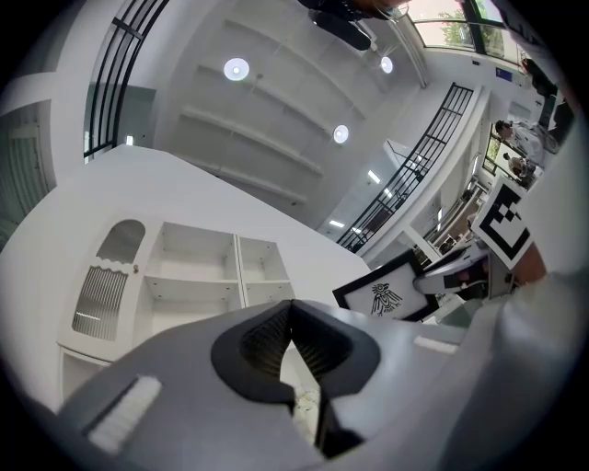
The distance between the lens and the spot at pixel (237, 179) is 3.52m.
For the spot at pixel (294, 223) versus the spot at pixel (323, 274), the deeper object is the spot at pixel (294, 223).
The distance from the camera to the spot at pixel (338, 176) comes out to 4.20m.
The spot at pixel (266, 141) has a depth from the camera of 3.08m.
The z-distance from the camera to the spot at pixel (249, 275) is 0.91m.
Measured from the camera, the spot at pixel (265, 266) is 1.00m away.
